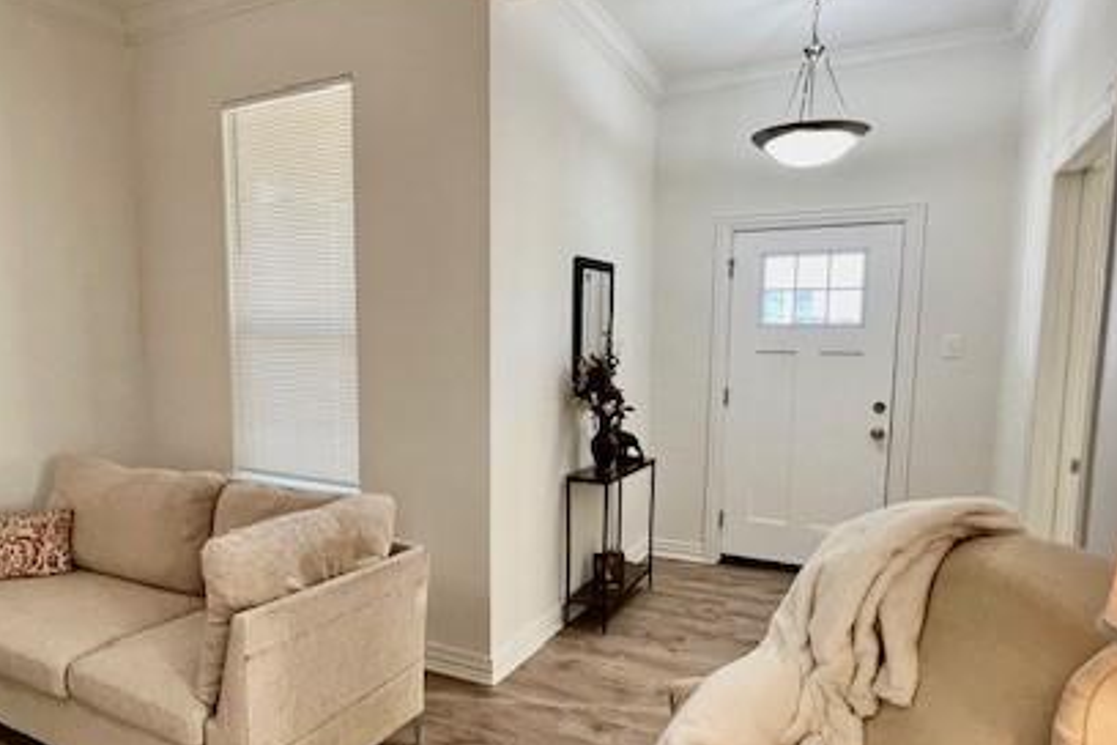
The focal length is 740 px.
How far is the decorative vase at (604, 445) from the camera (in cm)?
357.7
